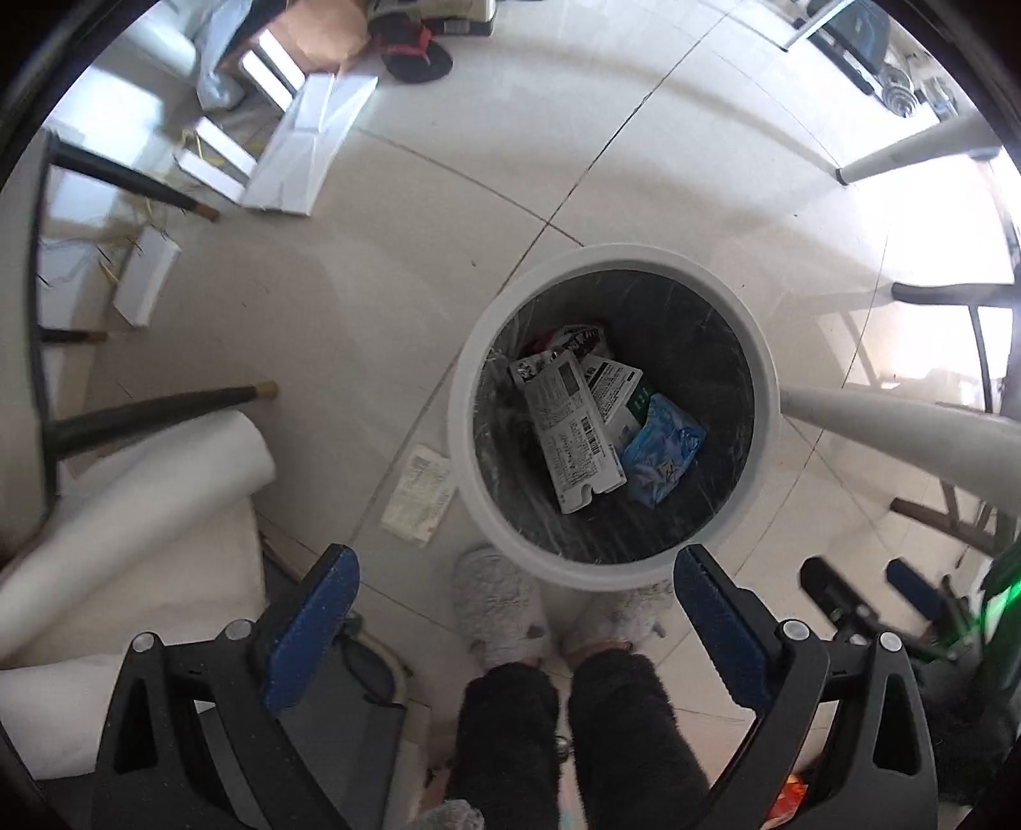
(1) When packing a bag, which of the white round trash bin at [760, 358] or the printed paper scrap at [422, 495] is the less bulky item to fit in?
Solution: the printed paper scrap
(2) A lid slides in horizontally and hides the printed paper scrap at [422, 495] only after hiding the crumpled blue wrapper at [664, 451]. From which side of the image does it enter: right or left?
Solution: right
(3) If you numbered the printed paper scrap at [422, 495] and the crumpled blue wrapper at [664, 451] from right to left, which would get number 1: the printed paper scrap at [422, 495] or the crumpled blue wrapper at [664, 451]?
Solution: the crumpled blue wrapper
